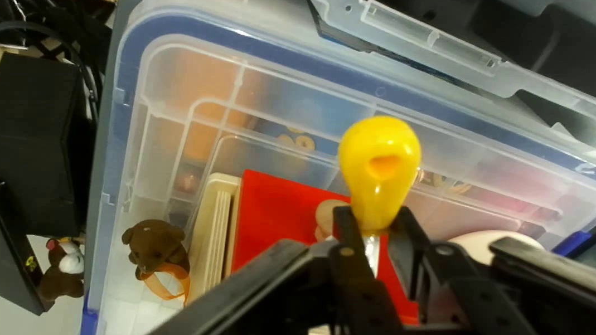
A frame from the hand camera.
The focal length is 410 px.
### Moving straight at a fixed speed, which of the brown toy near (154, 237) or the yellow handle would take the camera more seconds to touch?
the brown toy

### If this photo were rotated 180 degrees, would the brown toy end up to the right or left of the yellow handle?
right

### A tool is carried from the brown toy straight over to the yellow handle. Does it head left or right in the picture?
right

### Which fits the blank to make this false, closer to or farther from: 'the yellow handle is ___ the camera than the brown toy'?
farther from

